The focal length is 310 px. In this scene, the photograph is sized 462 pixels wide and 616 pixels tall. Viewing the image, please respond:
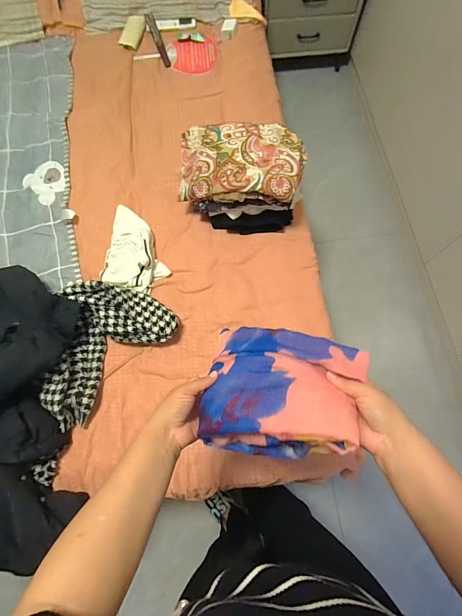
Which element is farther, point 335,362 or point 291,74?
point 291,74

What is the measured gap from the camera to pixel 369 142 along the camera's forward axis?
63.14 inches

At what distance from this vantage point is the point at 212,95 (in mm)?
1164

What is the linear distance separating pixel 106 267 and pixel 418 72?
1493 mm

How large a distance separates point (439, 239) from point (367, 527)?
1165mm

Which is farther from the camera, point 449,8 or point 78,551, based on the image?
point 449,8

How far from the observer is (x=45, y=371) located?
74.4 cm

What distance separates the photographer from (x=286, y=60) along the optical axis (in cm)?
181.0

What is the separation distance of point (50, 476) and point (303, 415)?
26.06 inches

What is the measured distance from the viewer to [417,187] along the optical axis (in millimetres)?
1409

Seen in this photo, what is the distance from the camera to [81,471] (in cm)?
73.5

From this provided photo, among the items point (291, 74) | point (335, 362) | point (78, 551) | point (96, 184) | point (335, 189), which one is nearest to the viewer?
point (78, 551)

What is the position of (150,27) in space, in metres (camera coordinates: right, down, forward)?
(-0.324, -1.129, 1.263)

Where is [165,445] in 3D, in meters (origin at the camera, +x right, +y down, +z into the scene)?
(-0.086, 0.180, 0.411)

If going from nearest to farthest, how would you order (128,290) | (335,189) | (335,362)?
(335,362) → (128,290) → (335,189)

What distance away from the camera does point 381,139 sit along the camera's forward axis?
157.5cm

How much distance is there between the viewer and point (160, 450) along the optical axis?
0.404 m

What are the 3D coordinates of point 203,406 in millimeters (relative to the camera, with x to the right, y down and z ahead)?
(-39, 142, 450)

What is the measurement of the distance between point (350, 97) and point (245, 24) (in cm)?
92.6

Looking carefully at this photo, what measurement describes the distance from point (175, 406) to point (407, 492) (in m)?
0.296

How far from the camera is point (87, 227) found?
3.119 ft

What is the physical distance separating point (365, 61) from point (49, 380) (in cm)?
219.8

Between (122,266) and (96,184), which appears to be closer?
(122,266)
